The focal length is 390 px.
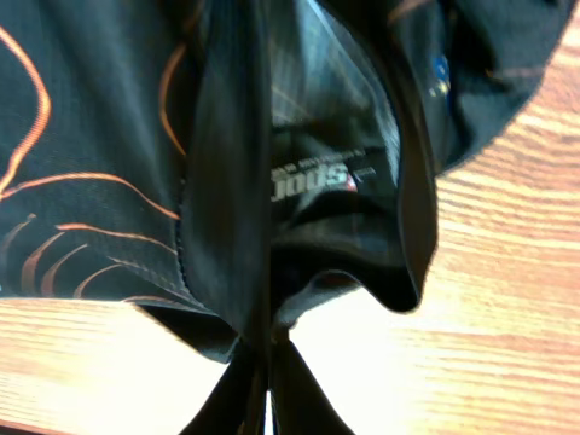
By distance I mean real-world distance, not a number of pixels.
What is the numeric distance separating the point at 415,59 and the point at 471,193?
0.055m

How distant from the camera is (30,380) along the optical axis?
250 mm

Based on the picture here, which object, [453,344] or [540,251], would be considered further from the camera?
[453,344]

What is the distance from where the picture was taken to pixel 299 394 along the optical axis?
6.5cm

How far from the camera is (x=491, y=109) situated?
0.114 meters

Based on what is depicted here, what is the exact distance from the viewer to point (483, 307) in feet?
0.551

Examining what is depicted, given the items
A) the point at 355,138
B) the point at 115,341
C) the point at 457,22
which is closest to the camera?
the point at 457,22

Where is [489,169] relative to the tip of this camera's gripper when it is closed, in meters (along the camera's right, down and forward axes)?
(0.072, -0.050, 0.038)

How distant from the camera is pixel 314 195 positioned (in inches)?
5.16

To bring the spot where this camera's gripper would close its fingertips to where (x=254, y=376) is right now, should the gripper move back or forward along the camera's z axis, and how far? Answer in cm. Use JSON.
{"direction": "back", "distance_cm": 2.3}

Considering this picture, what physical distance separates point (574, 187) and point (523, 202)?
0.049 ft

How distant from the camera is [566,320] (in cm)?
16.7

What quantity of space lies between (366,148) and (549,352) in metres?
0.134

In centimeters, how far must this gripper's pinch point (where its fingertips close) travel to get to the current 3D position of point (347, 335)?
10.1

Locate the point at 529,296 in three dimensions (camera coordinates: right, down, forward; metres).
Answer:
(0.096, 0.032, 0.162)

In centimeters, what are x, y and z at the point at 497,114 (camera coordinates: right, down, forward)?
(6.0, -3.0, 11.6)

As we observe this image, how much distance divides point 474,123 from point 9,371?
0.991 feet

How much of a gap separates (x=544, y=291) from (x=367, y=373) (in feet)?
0.296

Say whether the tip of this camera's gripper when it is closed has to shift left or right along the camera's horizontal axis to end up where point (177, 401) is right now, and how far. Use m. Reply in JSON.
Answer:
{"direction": "left", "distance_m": 0.065}

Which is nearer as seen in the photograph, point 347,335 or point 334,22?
point 334,22

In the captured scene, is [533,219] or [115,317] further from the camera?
[115,317]

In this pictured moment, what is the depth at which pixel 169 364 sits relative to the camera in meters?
0.219

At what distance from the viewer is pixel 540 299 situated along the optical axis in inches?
6.38

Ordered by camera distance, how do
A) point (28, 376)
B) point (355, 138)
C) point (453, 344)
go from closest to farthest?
point (355, 138) → point (453, 344) → point (28, 376)

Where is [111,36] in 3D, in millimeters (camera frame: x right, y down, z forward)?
(-50, -50, 105)

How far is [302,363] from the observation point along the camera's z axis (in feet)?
0.255

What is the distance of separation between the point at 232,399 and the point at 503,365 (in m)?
0.170
